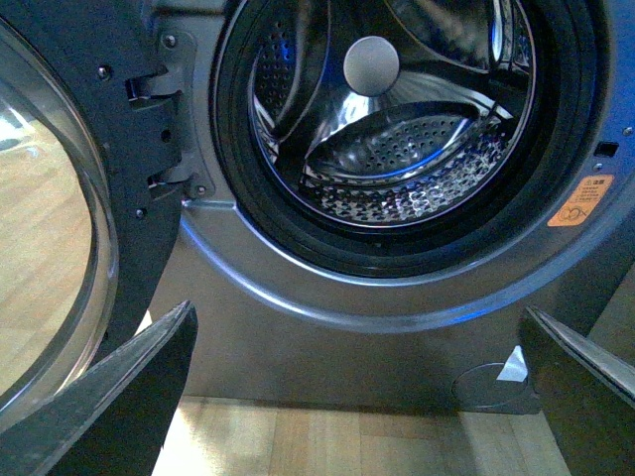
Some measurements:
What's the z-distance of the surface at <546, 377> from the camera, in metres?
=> I'd estimate 0.088 metres.
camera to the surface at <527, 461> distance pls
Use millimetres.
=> About 625 millimetres.
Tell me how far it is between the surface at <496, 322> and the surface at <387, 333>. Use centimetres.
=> Just about 14.8 centimetres.
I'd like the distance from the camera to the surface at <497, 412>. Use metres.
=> Close to 0.669 metres.
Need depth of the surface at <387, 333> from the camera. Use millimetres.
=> Estimated at 551 millimetres.
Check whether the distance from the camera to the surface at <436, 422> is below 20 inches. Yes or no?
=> no
